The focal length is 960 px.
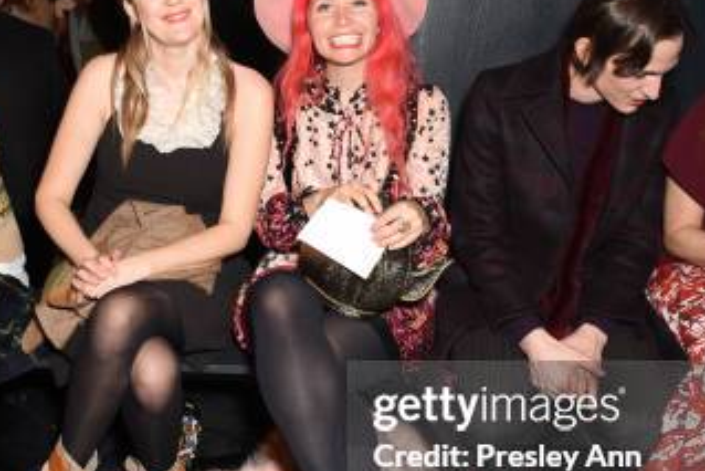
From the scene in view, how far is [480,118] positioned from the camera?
8.80 ft

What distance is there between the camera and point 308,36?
8.56ft

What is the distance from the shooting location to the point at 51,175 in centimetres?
242

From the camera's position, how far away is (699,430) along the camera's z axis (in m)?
2.44

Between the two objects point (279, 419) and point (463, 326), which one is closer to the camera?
point (279, 419)

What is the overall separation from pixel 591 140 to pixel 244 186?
37.8 inches

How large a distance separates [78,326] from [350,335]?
2.19ft

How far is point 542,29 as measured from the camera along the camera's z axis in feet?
10.3

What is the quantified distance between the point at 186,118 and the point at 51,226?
446mm

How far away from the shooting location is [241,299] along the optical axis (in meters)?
2.45

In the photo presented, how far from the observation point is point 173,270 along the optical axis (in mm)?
2370

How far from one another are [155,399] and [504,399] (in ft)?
3.06

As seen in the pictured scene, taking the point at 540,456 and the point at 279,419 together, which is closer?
the point at 279,419

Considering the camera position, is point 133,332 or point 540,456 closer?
point 133,332

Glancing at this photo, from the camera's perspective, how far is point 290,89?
8.52 feet

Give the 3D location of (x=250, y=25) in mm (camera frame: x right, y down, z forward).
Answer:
(-378, -776, 3563)

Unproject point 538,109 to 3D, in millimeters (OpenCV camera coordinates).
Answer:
(482, -330, 2632)

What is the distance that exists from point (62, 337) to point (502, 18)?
170 cm

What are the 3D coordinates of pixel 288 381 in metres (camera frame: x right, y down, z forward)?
(-0.14, 0.33, 2.15)

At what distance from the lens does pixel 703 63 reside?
325cm

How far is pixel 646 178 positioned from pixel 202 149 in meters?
1.19
